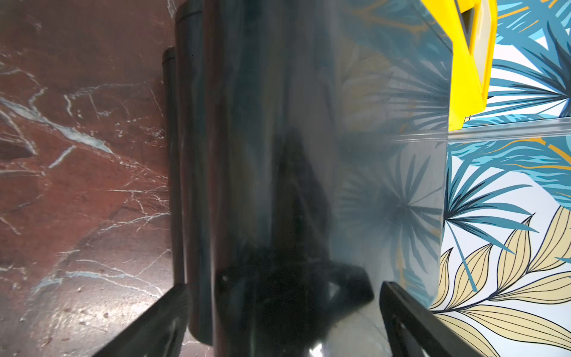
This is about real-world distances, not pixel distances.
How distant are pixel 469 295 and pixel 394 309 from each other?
0.75 metres

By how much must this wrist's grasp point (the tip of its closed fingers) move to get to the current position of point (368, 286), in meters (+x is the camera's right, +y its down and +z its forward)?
(0.041, -0.001, 0.003)

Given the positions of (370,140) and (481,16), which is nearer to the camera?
(370,140)

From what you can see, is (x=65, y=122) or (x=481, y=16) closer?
(x=65, y=122)

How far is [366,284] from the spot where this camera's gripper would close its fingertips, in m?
0.04

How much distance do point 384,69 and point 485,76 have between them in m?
0.27

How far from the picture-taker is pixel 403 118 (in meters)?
0.13

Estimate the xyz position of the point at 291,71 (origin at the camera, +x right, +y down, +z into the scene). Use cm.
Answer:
(0.3, -3.9, 7.8)

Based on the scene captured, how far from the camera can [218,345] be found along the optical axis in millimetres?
82

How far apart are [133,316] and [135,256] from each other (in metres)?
0.06

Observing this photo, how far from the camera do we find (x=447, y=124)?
0.17m

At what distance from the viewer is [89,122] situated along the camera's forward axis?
0.546 ft

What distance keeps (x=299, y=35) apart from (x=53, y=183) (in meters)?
0.21

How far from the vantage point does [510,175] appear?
581 millimetres

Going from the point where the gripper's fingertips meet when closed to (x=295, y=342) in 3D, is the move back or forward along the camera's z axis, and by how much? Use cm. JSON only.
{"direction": "back", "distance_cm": 1.8}

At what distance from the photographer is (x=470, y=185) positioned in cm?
64.3

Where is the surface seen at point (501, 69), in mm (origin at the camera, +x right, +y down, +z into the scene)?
(480, -224, 440)

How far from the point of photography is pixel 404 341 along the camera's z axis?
0.263 ft

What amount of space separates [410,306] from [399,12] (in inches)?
5.62

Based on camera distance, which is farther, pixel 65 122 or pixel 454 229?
pixel 454 229

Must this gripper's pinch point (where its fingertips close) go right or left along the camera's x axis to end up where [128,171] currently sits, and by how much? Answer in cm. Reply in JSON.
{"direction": "left", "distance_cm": 14.4}

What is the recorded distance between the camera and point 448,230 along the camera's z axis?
65.4cm

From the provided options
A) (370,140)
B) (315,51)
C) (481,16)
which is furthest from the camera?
(481,16)

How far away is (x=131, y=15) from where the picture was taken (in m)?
0.18

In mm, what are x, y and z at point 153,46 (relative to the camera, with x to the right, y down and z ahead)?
(-125, -117, 189)

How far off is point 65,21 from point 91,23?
0.050ft

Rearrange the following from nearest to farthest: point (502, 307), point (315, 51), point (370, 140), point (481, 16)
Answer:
point (315, 51)
point (370, 140)
point (481, 16)
point (502, 307)
